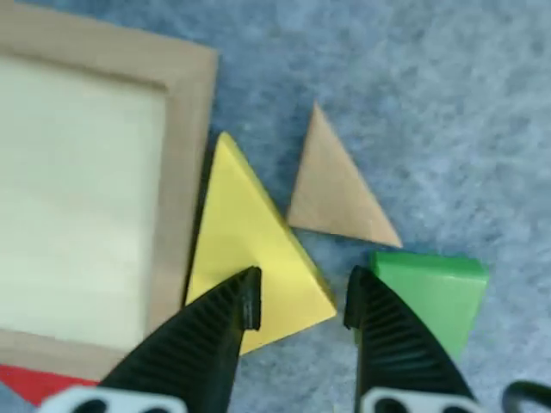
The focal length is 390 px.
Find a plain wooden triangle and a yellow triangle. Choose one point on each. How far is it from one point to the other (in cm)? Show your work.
Plain wooden triangle: pixel (332, 194), depth ≈ 10.5 cm
Yellow triangle: pixel (245, 241), depth ≈ 11.4 cm
Gap across the image ≈ 2.8 cm
Depth gap = 11.4 - 10.5 = 0.9 cm
Distance = √(gap across the image² + depth gap²) = √(2.8² + 0.9²) = 2.9 cm
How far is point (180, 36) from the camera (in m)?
0.10
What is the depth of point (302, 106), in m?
0.10
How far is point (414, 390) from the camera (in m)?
0.08
